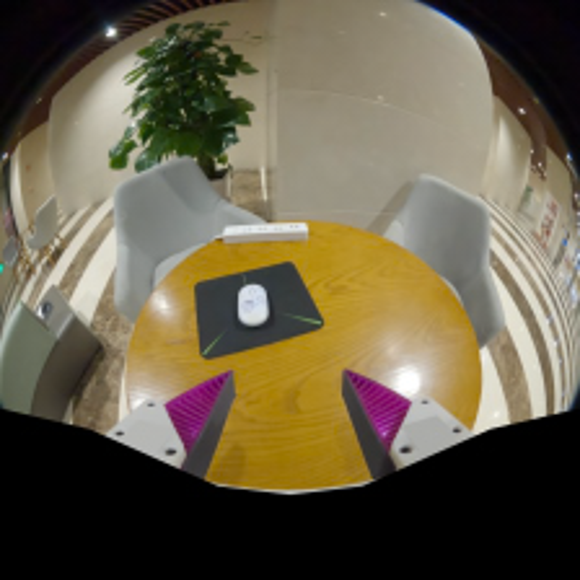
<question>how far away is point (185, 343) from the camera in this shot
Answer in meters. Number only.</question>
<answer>0.402</answer>
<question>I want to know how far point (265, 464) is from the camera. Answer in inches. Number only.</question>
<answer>10.4</answer>
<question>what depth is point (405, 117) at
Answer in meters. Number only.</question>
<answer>0.734</answer>
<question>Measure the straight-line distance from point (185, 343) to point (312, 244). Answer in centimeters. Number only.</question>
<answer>41.0</answer>
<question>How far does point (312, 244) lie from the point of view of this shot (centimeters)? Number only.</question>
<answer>61.6</answer>
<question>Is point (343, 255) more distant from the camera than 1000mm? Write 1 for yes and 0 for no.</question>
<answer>0</answer>
